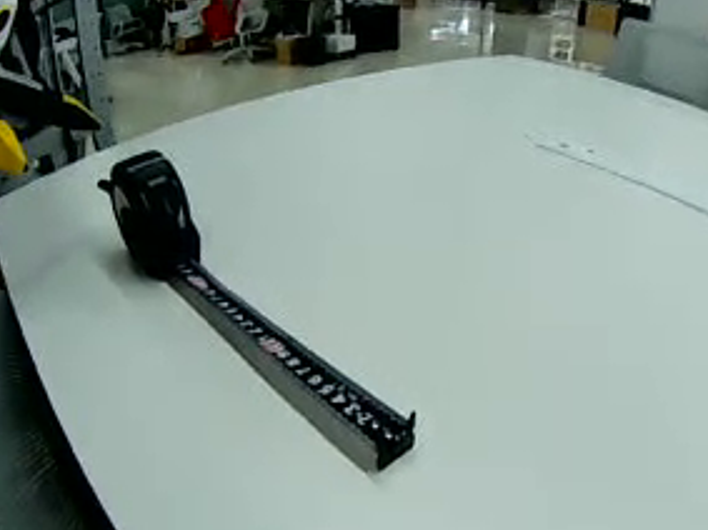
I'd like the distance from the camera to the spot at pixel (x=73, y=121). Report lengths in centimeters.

About 39.5 cm from the camera.

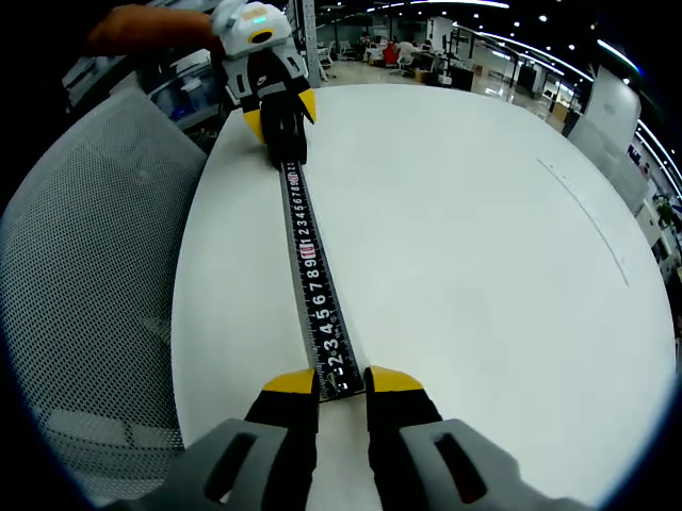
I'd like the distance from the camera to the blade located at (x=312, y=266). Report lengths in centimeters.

About 16.1 cm from the camera.

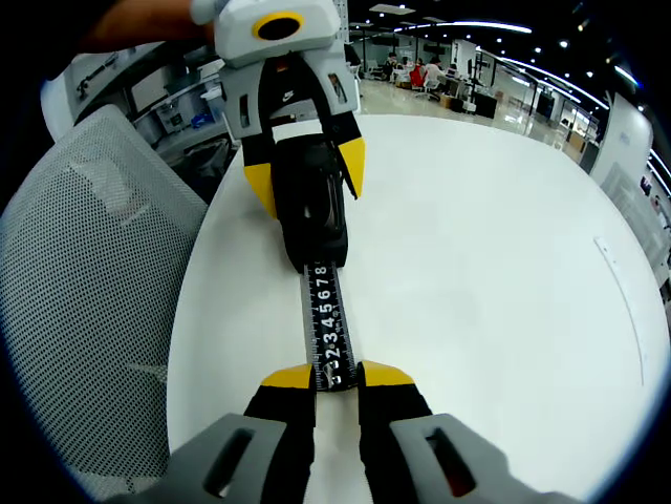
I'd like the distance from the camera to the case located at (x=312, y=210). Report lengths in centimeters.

About 13.6 cm from the camera.

